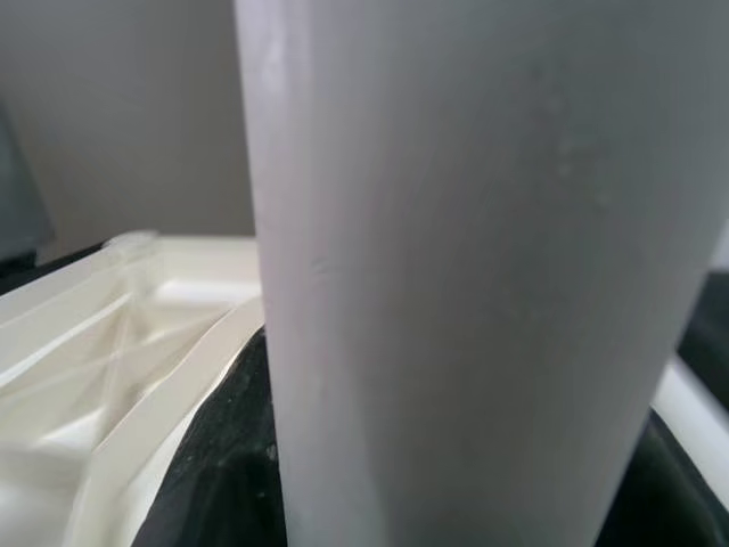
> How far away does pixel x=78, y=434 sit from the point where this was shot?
It's roughly 26.9 centimeters from the lens.
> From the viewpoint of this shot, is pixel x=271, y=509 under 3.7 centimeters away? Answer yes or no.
No.
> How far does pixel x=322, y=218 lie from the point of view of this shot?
The camera is 4.8 centimeters from pixel x=322, y=218.
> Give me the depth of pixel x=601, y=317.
That's 4.8 centimeters.
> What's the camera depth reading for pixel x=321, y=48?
4.2 centimeters.
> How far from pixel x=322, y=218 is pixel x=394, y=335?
About 1.5 centimeters, straight-line.
